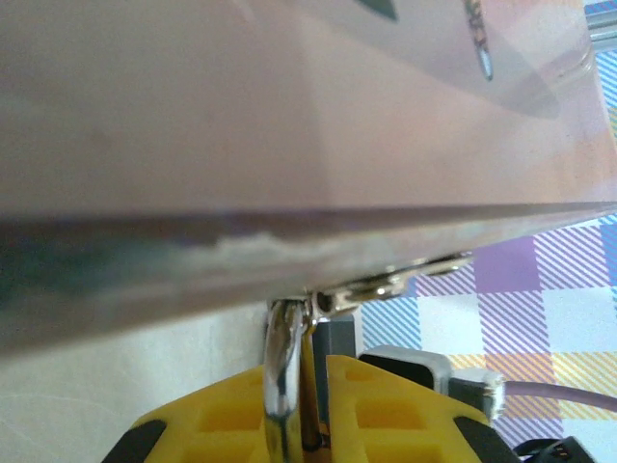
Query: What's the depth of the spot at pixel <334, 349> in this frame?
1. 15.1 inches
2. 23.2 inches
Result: 1
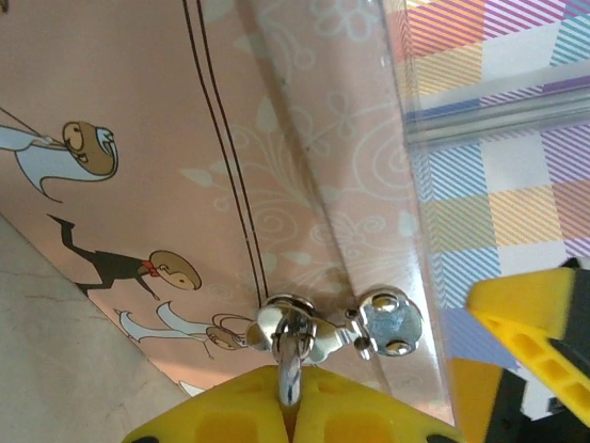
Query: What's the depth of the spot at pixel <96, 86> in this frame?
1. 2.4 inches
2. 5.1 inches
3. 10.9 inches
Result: 1
